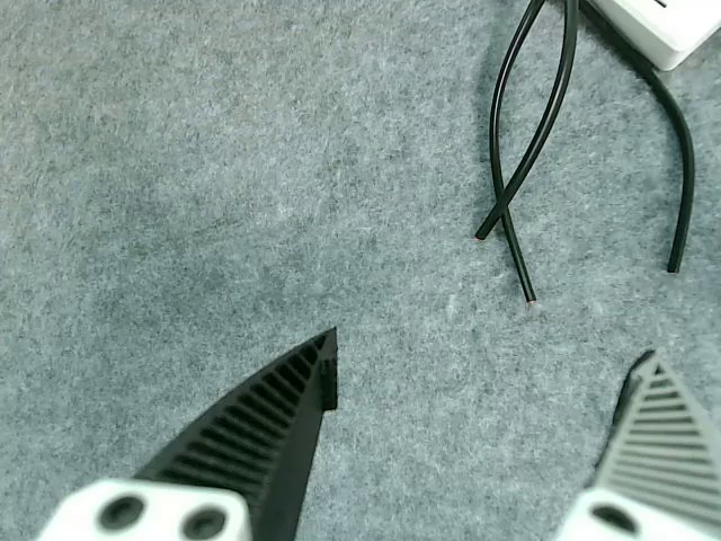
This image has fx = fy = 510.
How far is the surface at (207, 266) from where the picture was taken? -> The depth is 249 millimetres.
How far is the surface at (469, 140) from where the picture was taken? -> The depth is 217 millimetres.
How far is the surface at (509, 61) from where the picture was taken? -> The depth is 202 millimetres.
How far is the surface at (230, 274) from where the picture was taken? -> The depth is 245 millimetres.
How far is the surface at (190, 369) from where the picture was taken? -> The depth is 249 millimetres.
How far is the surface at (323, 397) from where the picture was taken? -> The depth is 121 millimetres.
